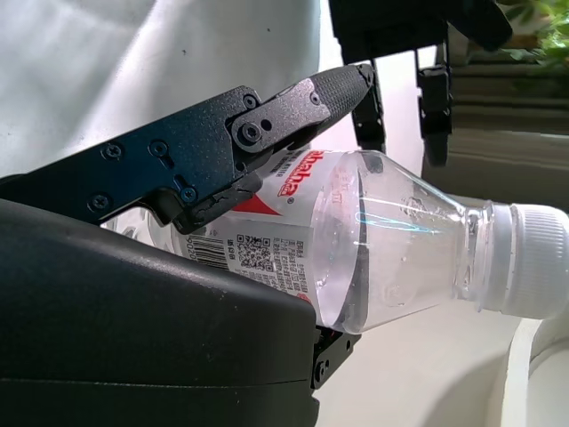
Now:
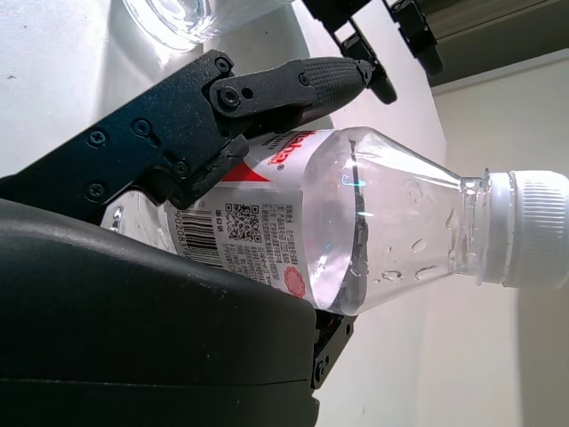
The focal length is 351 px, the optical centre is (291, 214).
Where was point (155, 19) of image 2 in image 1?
out of view
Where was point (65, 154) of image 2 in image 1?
on the gripper
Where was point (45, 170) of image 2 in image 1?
on the gripper
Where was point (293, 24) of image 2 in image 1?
[307, 34]
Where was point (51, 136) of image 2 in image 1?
out of view
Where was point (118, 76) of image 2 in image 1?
out of view
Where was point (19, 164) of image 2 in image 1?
out of view
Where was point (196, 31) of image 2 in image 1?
out of view
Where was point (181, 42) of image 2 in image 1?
out of view
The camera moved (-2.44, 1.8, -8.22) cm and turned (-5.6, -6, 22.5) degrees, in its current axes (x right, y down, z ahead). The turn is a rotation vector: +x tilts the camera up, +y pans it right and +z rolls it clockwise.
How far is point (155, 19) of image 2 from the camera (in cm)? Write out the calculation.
Same point in image 1: out of view, so can't triangulate
Depth by eye ≈ 20.5 cm
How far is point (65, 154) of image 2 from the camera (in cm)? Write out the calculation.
Same point in image 1: it moves with the camera, so can't triangulate
Depth by eye ≈ 6.9 cm
